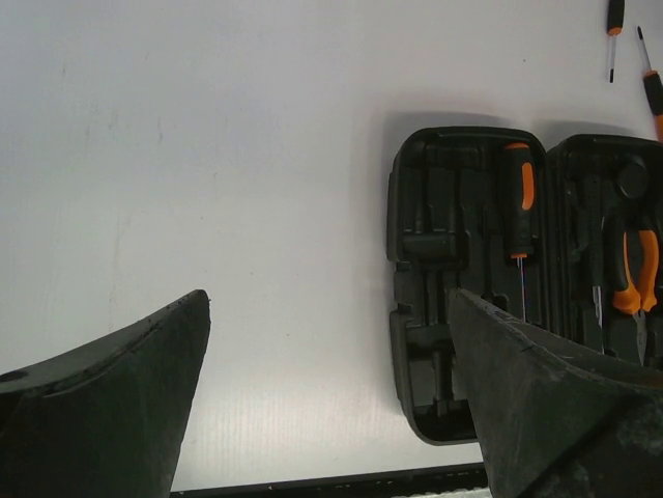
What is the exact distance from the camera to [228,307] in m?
0.31

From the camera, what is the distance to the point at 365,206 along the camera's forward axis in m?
0.34

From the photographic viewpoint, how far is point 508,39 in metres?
0.38

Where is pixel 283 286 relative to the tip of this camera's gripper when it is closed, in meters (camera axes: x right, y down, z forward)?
(-0.038, 0.011, 0.170)

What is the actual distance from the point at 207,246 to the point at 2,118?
0.528 feet

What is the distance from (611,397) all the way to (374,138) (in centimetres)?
30.4

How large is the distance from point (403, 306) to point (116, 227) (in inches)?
8.80

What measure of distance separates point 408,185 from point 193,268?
0.18 meters

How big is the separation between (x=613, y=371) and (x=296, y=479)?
30.4 cm

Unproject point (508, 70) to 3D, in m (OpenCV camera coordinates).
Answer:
(0.164, -0.170, 0.378)

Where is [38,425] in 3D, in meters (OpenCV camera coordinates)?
(-0.047, 0.028, 0.063)

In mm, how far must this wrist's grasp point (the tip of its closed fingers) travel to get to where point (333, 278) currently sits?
181

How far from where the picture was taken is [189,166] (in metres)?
0.30

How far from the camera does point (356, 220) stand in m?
0.34

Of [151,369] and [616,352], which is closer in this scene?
[151,369]

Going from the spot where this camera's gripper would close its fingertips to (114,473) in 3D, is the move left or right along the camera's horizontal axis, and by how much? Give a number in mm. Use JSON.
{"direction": "left", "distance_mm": 45}

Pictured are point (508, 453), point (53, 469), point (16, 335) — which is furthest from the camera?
point (16, 335)

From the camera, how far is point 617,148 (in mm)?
377

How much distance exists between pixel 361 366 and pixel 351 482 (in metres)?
0.10

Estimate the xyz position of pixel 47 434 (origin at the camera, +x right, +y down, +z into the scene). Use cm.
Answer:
(-4.7, 3.0, 6.5)

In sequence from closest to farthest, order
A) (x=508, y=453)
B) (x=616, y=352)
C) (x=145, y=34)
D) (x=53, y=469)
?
(x=53, y=469)
(x=508, y=453)
(x=145, y=34)
(x=616, y=352)

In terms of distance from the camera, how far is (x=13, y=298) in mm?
273

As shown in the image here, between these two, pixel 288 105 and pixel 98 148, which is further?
pixel 288 105

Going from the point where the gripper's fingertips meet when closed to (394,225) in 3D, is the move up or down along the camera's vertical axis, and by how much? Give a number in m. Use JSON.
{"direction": "up", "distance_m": 0.037}

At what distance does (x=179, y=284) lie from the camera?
11.81 inches

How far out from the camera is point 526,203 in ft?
1.11
